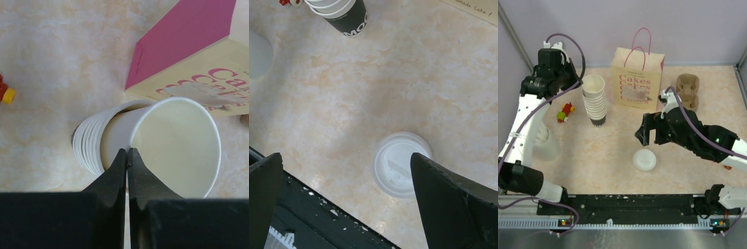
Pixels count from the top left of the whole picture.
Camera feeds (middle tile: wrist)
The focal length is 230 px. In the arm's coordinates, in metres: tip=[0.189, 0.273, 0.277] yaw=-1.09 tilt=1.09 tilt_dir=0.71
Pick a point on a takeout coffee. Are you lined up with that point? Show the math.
Takeout coffee: pixel (349, 21)
Where the gripper would land, going straight down: (403, 162)
Offset right in the picture ≈ -0.081 m
Offset up in the picture ≈ 0.245 m
Picture right, in the arm's axes = (cos(yaw), sin(yaw)) = (cos(-1.09), sin(-1.09)) = (0.462, -0.887)
Picture up, in the arm's axes = (-sin(yaw), cos(yaw)) = (0.887, 0.462)
Move = offset right · picture right + offset up · picture up = -0.081 · (0.462, -0.887) + 0.245 · (0.887, 0.462) = (0.180, 0.185) m
Target = tip + move = (0.189, 0.273) + (0.180, 0.185) = (0.369, 0.458) m
Distance to move = √(0.180² + 0.185²) = 0.258 m
Lined up (within 0.02 m)? 0.258 ≥ 0.02, so no
